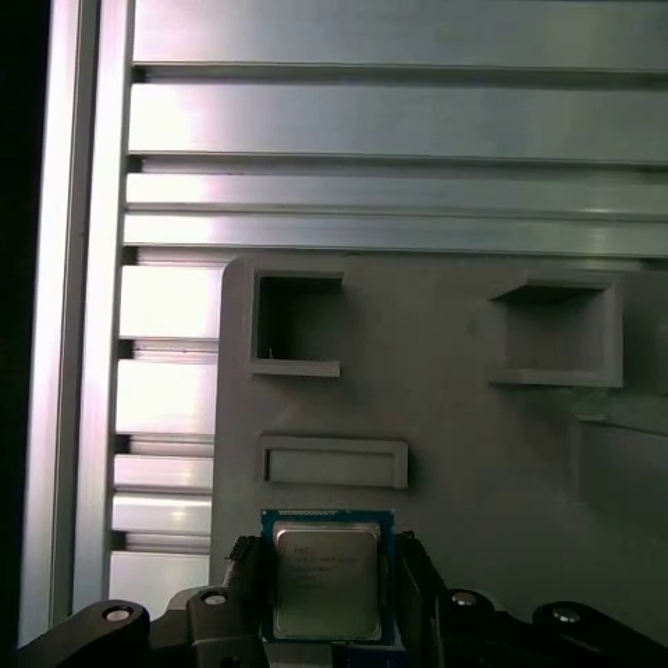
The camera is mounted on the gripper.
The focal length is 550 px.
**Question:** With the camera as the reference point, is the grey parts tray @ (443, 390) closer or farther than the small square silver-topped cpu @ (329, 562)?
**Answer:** farther

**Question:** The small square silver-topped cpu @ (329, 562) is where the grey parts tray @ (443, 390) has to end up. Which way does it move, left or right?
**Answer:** left

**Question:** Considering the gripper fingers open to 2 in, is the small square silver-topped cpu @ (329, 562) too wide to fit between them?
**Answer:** no

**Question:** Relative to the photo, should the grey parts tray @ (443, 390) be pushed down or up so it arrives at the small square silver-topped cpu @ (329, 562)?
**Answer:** down

